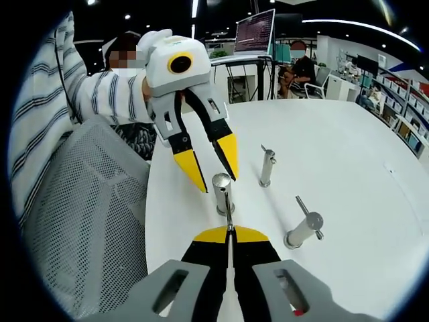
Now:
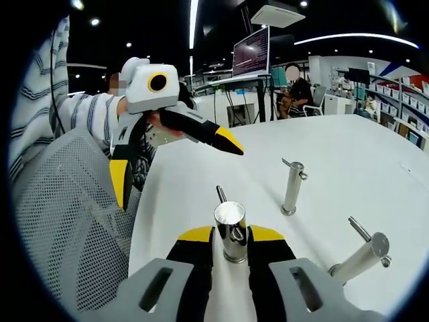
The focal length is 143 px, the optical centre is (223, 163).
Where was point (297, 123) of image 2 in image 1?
[294, 105]
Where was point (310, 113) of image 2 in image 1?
[311, 91]
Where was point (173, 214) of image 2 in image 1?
[178, 181]
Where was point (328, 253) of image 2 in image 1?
[288, 221]
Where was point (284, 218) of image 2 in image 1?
[261, 189]
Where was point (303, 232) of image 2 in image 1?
[273, 201]
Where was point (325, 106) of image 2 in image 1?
[328, 87]
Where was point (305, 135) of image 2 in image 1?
[295, 118]
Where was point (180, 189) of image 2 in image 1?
hidden
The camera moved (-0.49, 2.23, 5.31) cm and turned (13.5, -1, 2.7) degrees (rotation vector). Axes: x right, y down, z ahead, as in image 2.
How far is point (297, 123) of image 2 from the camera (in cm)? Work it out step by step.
Same point in image 1: (294, 105)
Lens distortion: too large to triangulate
Depth by eye ~ 43.9 cm
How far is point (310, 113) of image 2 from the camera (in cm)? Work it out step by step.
Same point in image 1: (311, 91)
Lens distortion: too large to triangulate
Depth by eye ~ 168.4 cm
